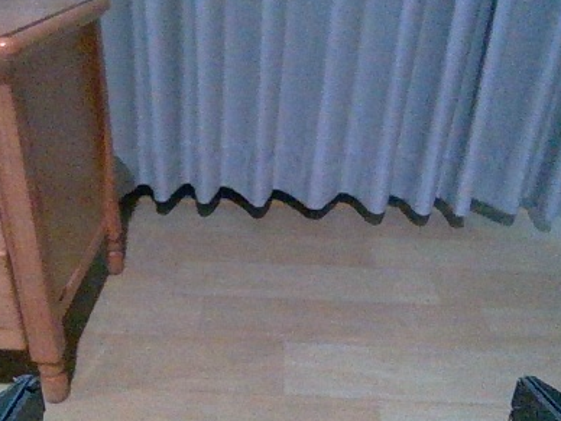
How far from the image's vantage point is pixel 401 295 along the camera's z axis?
3.595 feet

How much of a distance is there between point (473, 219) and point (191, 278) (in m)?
0.685

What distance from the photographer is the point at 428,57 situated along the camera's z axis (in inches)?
44.88

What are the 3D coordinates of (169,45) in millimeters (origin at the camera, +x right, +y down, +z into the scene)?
(-209, -308, 1101)

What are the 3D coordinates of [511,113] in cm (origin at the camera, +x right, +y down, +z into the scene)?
(44.5, -18.5, 118.4)

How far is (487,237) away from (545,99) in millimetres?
318

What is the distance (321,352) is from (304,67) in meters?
0.539

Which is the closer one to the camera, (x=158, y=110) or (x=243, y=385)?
(x=243, y=385)

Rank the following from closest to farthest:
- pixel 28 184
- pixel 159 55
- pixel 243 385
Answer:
pixel 28 184
pixel 243 385
pixel 159 55

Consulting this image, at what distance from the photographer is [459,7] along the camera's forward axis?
1.073 metres

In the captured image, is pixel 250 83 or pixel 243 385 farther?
pixel 250 83

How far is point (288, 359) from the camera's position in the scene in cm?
91.7

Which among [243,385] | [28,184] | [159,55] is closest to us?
[28,184]

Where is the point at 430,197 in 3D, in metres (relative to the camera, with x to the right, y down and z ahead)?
(0.316, -0.025, 1.268)

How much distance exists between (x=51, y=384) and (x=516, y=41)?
986 mm

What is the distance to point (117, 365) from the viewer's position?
879 millimetres

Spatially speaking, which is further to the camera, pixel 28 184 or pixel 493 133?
pixel 493 133

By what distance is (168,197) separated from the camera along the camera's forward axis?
4.153 feet

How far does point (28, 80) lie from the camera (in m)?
0.627

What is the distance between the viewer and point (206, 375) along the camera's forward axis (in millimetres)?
873

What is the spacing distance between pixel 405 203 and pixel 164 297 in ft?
2.232

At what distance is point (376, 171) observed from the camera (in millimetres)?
1238

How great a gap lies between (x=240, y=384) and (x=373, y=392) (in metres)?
0.201
